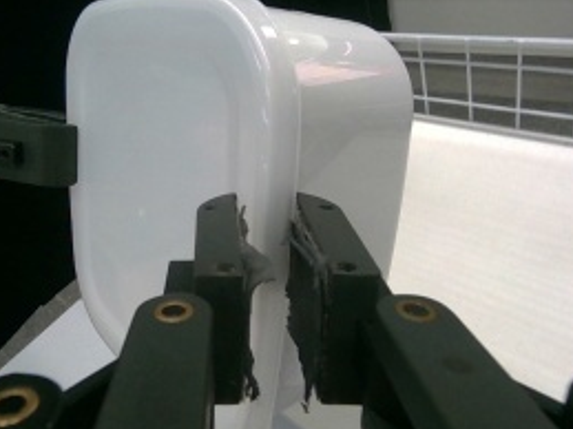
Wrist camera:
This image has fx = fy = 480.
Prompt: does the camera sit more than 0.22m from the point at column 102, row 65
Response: No.

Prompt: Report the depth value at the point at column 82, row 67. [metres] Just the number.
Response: 0.168

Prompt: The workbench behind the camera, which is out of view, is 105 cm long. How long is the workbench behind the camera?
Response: 105 cm

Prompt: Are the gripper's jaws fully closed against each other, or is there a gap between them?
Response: There's a gap between them

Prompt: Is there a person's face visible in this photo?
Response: No

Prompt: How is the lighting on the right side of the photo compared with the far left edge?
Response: The right side is brightly lit, while the far left edge is mostly very dark.

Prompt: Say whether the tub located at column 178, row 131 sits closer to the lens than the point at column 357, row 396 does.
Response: No.

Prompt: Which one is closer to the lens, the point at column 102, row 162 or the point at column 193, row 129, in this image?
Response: point at column 193, row 129

